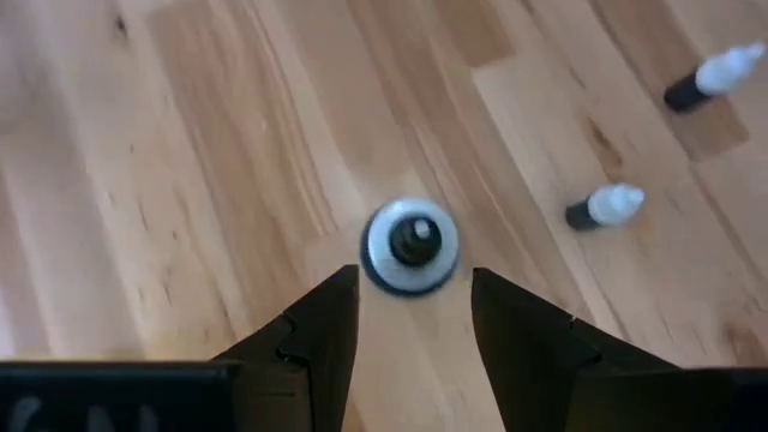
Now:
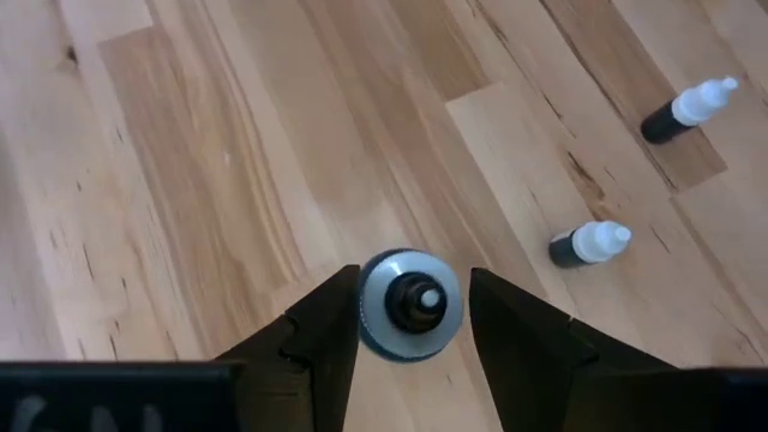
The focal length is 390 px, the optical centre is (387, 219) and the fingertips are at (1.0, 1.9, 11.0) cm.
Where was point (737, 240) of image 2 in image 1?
[755, 209]
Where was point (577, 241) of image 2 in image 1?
[593, 205]
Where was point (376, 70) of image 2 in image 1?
[405, 39]
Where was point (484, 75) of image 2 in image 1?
[508, 43]
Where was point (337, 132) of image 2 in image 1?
[367, 99]
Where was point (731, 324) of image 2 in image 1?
[743, 290]
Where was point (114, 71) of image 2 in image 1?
[160, 42]
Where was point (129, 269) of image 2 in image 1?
[178, 223]
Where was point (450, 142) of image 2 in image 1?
[473, 108]
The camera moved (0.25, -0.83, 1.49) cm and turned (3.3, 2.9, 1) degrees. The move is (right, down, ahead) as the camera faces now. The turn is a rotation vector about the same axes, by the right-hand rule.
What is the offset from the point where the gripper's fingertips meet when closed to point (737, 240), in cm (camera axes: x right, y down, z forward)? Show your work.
Match in image 1: (755, 209)
Lens distortion: small
With the camera's turn undone = (755, 209) rotated by (-3.3, -2.9, -1) degrees = (719, 225)
Parallax in x = 719 - 737 = -18 px
Pixels from centre = 719 - 387 = 332 px
Depth = (focal length · move right - pixels from centre · move ahead) / parallax = (390 · 0.25 - 332 · 1.49) / (-18) = (97.5 - 494.68) / (-18) = -397.18 / (-18) = 22.1 cm
Right of the camera ≈ 20.2 cm
Down from the camera ≈ 1.2 cm
From the fingertips = (right, down, depth) - fingertips = (20.2, 1.2, 22.1) - (1.0, 1.9, 11.0) = (19.2, -0.7, 11.1) cm
Between the fingers? no
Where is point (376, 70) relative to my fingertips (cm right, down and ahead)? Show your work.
Match in image 1: (405, 39)
Lens distortion: small
With the camera's turn undone = (405, 39) rotated by (-3.3, -2.9, -1) degrees = (382, 66)
Parallax in x = 382 - 376 = 6 px, too small to triangulate
Depth ≈ 22.4 cm
Right of the camera = (x - centre x) · depth / focal length = (376 - 387) · 22.4 / 390 = -0.6 cm
Down from the camera = (y - centre y) · depth / focal length = (70 - 219) · 22.4 / 390 = -8.6 cm
From the fingertips = (right, down, depth) - fingertips = (-0.6, -8.6, 22.4) - (1.0, 1.9, 11.0) = (-1.6, -10.5, 11.4) cm
Between the fingers? no
